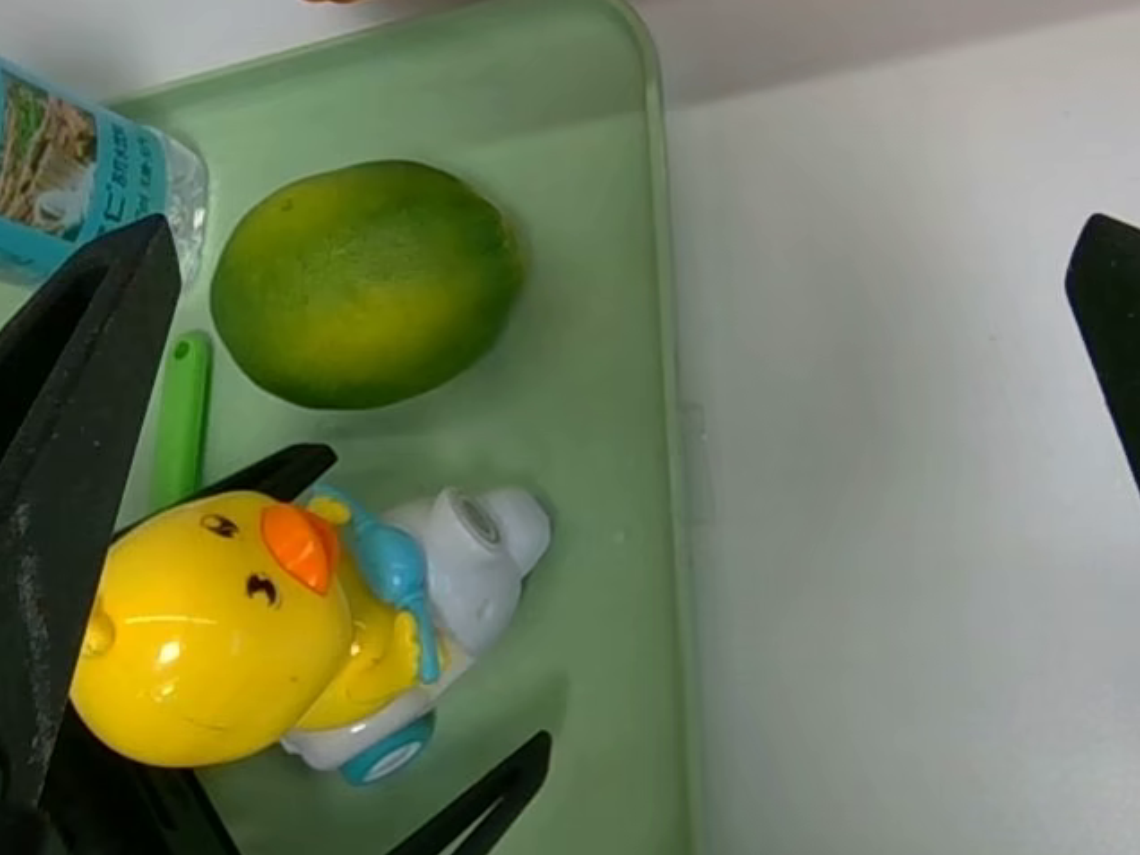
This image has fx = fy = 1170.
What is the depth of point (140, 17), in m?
0.44
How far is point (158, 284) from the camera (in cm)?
11.7
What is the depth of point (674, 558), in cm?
30.0
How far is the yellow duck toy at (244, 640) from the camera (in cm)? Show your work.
Actual size ≈ 5.1 cm
Endpoints: (203, 500), (275, 743)
Apparent size = sqrt((275 - 203)^2 + (743 - 500)^2) = 253 px
Distance from the camera = focal length * actual size / apparent size = 1170 * 5.1 / 253 = 23.6 cm
